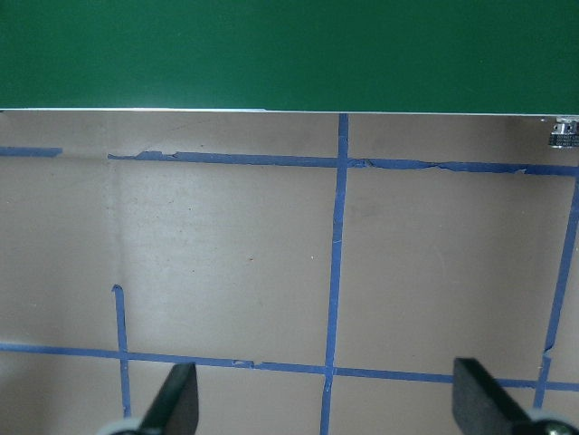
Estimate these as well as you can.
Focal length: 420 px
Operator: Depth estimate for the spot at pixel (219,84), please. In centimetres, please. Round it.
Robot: About 35 centimetres from the camera.
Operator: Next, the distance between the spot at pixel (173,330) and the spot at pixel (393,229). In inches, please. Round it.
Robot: The distance is about 11 inches.
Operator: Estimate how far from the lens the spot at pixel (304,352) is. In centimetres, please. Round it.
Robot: The depth is 49 centimetres.
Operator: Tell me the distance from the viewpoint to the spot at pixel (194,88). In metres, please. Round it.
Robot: 0.36 metres from the camera.
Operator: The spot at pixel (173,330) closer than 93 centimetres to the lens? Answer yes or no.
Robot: yes
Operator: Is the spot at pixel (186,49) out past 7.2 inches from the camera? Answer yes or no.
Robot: yes
